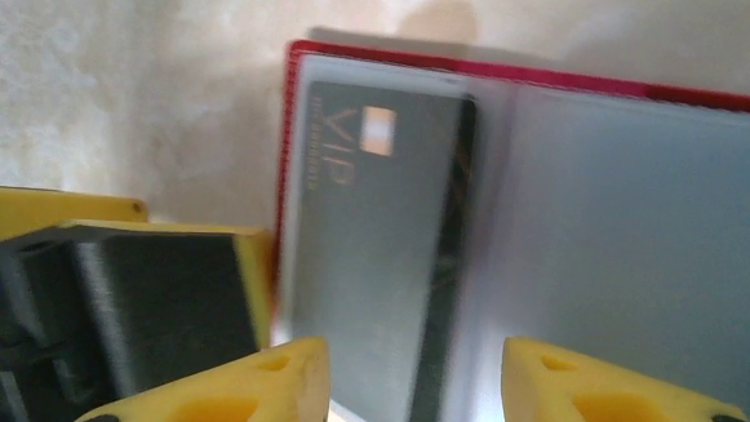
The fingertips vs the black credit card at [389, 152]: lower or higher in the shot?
In the shot, the fingertips appear lower than the black credit card at [389, 152].
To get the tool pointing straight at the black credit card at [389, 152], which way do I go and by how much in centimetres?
The alignment correction needed for the black credit card at [389, 152] in the gripper's frame is 0.6 centimeters to the left and 2.3 centimeters up.
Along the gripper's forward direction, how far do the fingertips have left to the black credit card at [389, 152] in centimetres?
Along where the gripper points, the separation between its tips and the black credit card at [389, 152] is 4.3 centimeters.
